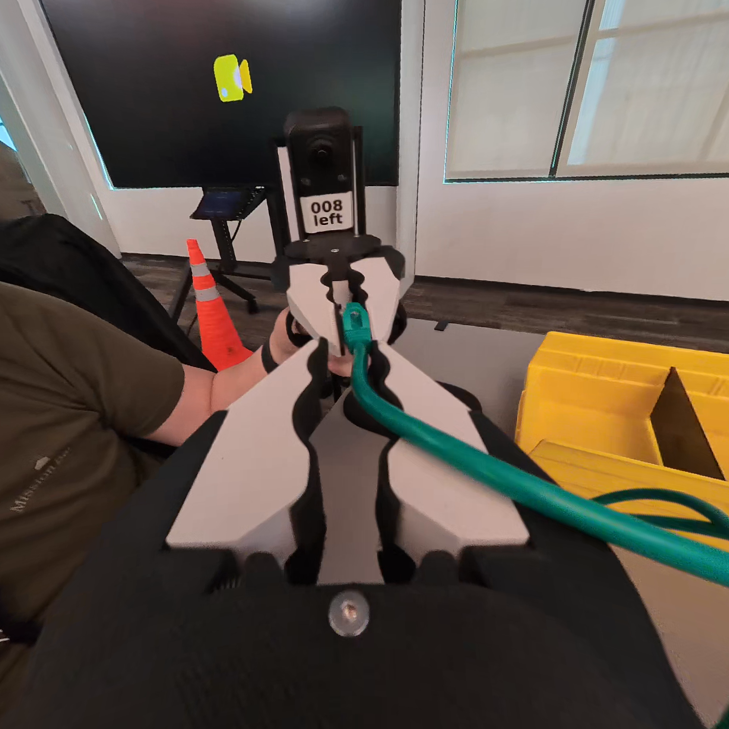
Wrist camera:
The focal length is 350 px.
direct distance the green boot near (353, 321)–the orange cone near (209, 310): 182.5 cm
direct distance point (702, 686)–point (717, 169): 289.3 cm
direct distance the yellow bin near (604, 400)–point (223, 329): 176.4 cm
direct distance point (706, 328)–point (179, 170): 302.2 cm
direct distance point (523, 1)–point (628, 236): 149.9 cm
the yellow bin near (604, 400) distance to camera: 46.8 cm
